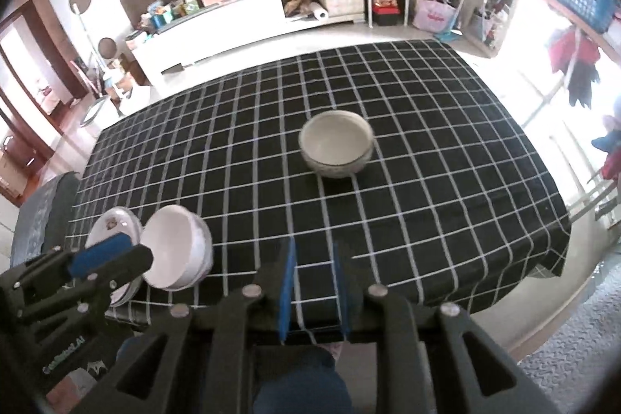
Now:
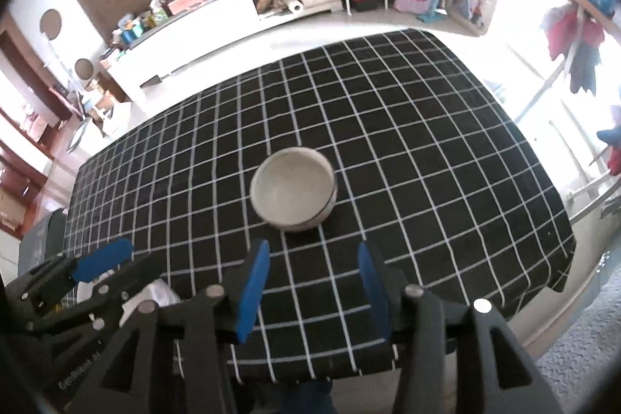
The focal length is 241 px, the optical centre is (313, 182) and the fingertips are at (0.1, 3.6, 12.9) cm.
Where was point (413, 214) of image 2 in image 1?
[433, 176]
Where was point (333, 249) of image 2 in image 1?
[365, 198]
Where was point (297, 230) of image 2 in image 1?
[335, 175]
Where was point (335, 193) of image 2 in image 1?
[370, 150]
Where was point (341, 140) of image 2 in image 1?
[369, 116]
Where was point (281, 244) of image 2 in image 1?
[317, 190]
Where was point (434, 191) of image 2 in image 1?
[449, 162]
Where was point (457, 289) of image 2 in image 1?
[470, 239]
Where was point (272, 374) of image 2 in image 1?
[299, 317]
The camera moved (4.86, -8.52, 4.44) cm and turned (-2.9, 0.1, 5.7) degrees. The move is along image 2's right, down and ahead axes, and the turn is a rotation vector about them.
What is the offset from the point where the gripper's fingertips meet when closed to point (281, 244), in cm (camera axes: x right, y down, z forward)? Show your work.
Match in image 1: (317, 190)
Lens distortion: small
With the camera's turn undone = (317, 190) rotated by (2.9, -0.1, -5.7) degrees = (317, 177)
Parallax in y = 177 − 244 = -67 px
Pixels from centre = 177 − 182 = -5 px
Depth = (focal length × move down − pixels from centre × move ahead) ÷ parallax = (241 × (-8.52) − (-5) × 4.44) ÷ (-67) = (-2053.32 − (-22.2)) ÷ (-67) = -2031.12 ÷ (-67) = 30.3 cm
Right of the camera ≈ -4.2 cm
Down from the camera ≈ 7.9 cm
Offset = (right, down, depth) − fingertips = (-4.2, 7.9, 30.3) − (0.1, 3.6, 12.9) = (-4.3, 4.3, 17.4) cm
Would the fingertips close on that exact spot? no
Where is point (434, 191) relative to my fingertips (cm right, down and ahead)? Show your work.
Match in image 1: (449, 162)
Lens distortion: too large to triangulate
Estimated depth ≈ 29.7 cm
Right of the camera ≈ 16.4 cm
Down from the camera ≈ 1.2 cm
Offset = (right, down, depth) − fingertips = (16.4, 1.2, 29.7) − (0.1, 3.6, 12.9) = (16.3, -2.4, 16.8) cm
Would the fingertips close on that exact spot? no
